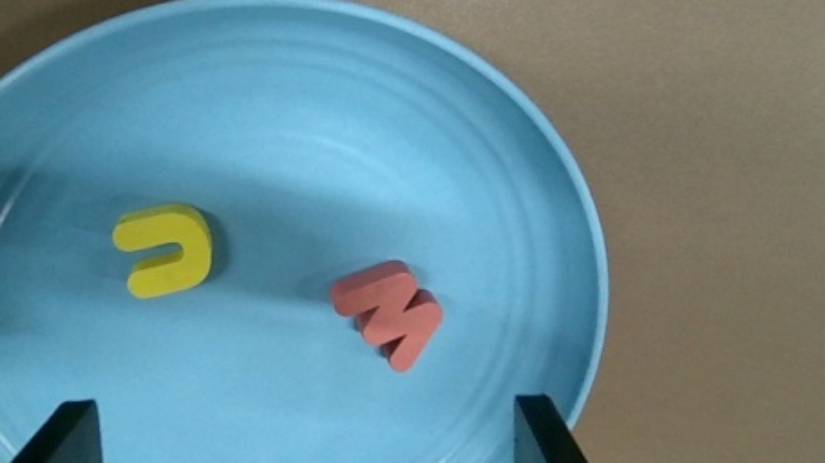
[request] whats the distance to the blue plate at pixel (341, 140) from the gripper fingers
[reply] ~0.070 meters
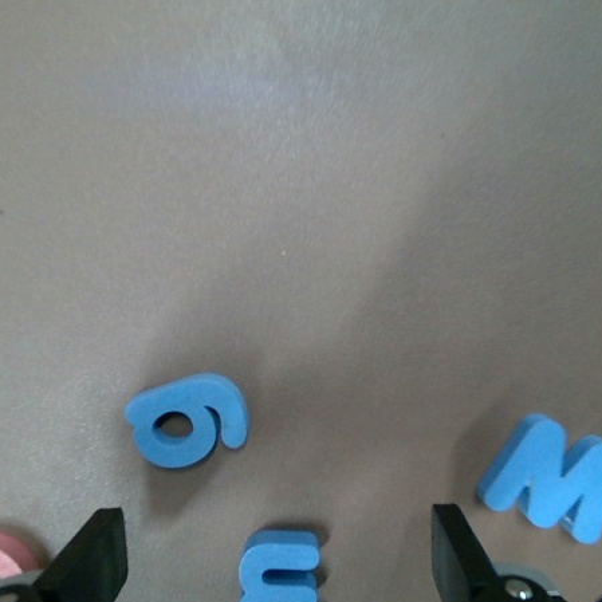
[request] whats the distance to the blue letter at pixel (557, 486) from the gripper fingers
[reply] ~0.085 meters
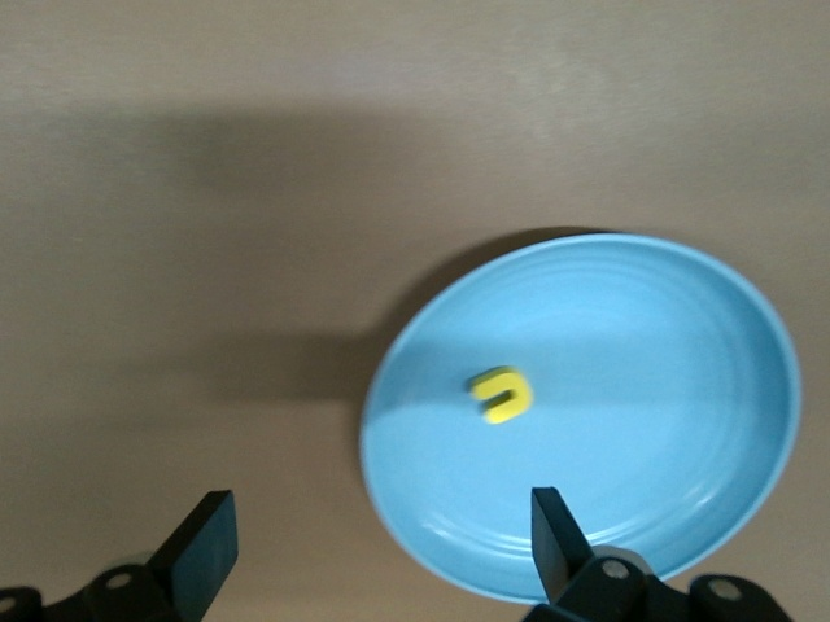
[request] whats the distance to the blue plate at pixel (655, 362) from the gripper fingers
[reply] ~0.147 meters
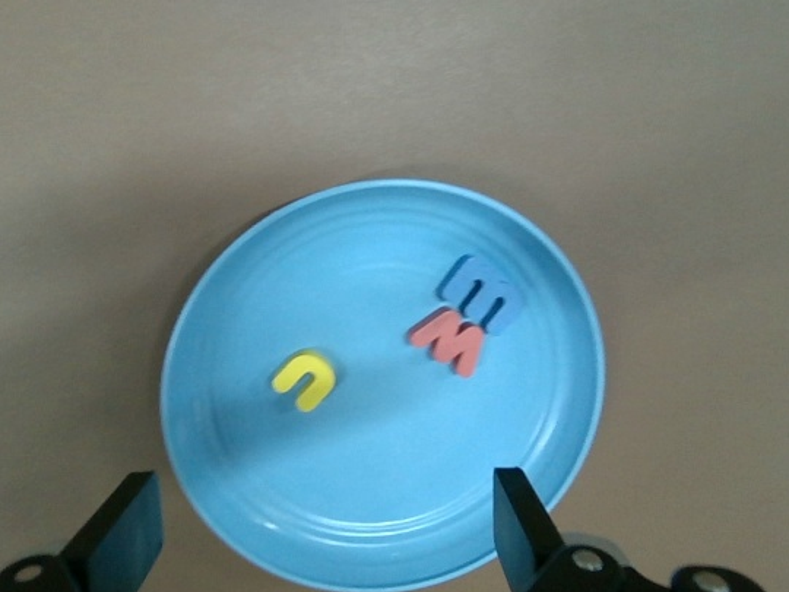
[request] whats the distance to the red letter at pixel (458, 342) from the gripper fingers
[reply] ~0.114 meters
